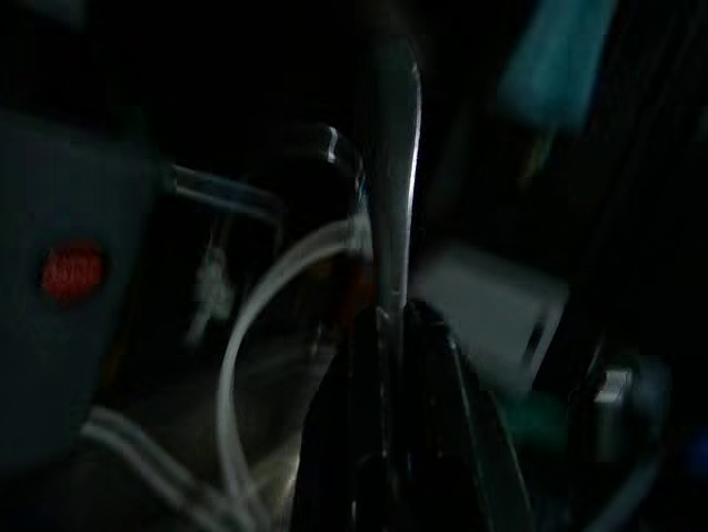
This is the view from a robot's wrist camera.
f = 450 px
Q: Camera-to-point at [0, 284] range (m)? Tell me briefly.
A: Around 0.268 meters.
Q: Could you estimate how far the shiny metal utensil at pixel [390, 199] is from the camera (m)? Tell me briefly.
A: 0.100 meters or so.
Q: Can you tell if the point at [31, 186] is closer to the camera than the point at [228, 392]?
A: yes
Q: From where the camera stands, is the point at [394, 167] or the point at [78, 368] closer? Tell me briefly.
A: The point at [394, 167] is closest.
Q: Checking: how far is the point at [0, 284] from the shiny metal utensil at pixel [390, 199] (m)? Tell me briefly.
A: Approximately 0.277 meters.
